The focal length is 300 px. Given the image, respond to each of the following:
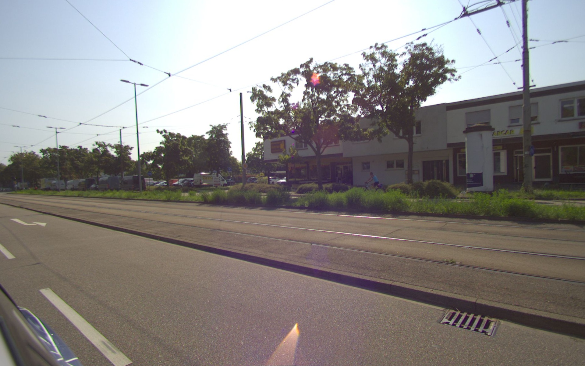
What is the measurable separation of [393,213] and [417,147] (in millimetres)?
18286

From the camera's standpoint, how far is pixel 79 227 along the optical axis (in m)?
11.4

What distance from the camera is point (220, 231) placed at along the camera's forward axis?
9090 mm

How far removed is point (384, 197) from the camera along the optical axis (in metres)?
11.7

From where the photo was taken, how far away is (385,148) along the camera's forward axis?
29.0 metres

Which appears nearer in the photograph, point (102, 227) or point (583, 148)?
point (102, 227)

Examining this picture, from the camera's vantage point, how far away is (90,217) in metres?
14.5

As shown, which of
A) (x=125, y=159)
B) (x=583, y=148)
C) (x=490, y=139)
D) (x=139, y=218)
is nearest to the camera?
(x=139, y=218)

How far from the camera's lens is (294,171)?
39647 mm

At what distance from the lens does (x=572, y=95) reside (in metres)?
20.5

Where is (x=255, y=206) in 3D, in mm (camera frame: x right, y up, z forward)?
(-1686, -1233, 15712)

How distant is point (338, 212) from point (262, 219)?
3220 millimetres

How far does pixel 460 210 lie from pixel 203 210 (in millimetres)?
11248

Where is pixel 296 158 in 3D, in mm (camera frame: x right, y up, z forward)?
(958, 2534, 33282)

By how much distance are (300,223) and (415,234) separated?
3.75m

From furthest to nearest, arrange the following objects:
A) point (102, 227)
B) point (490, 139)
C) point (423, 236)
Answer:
point (490, 139), point (102, 227), point (423, 236)

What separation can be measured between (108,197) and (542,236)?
3299 cm

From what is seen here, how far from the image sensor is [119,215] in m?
14.4

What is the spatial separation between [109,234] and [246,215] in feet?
16.4

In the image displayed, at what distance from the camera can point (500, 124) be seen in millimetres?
23093

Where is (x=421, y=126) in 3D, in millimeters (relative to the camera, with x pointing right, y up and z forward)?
(11792, 4715, 26769)

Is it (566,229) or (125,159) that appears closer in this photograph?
(566,229)
